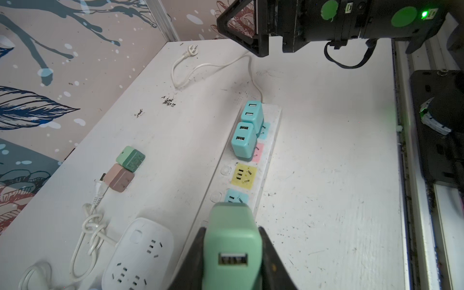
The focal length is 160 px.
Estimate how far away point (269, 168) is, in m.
0.280
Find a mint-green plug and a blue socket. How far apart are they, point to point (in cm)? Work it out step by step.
Mint-green plug: at (232, 241), depth ≈ 6.9 cm
Blue socket: at (236, 197), depth ≈ 24.0 cm
Difference in the image plane ≈ 3.9 cm
Depth difference = 24.0 - 6.9 = 17.1 cm
Distance = sqrt(difference in the image plane^2 + depth difference^2) = sqrt(3.9^2 + 17.1^2) = 17.5 cm
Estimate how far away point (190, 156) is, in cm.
33.9
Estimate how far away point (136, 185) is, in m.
0.338
